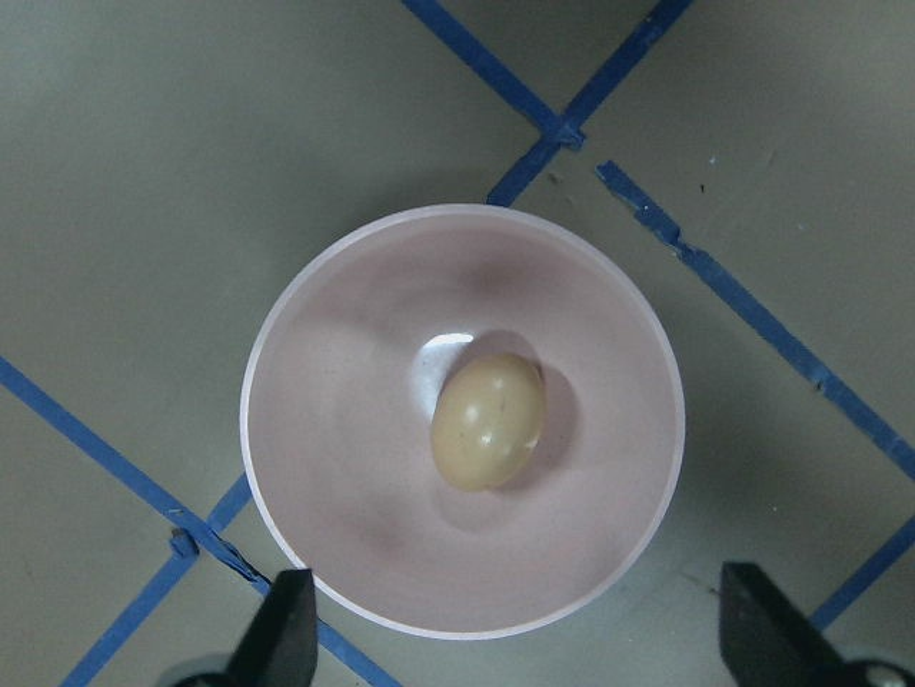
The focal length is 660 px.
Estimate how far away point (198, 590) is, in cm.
30.0
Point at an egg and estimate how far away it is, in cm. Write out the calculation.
Position in the image: (488, 421)
Endpoints: (488, 355), (488, 488)
Size in pixels = 488 - 355 = 133 px
Physical size ≈ 5.1 cm
Depth = focal length · physical size / size in pixels = 660 · 5.1 / 133 = 25.3 cm
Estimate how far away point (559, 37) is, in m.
0.266
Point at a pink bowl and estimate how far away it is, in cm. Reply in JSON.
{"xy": [426, 289], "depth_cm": 26.6}
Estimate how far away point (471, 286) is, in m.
0.267
